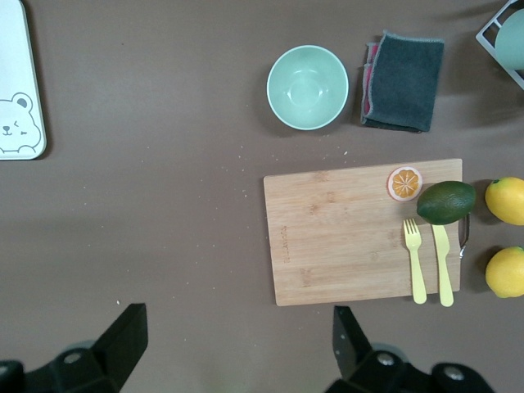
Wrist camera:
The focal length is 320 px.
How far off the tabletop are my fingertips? 39.4 cm
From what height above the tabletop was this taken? 54.3 cm
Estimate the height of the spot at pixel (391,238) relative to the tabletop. 1.5 cm
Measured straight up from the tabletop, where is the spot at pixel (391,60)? 2.0 cm
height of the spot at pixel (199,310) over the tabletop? 0.0 cm
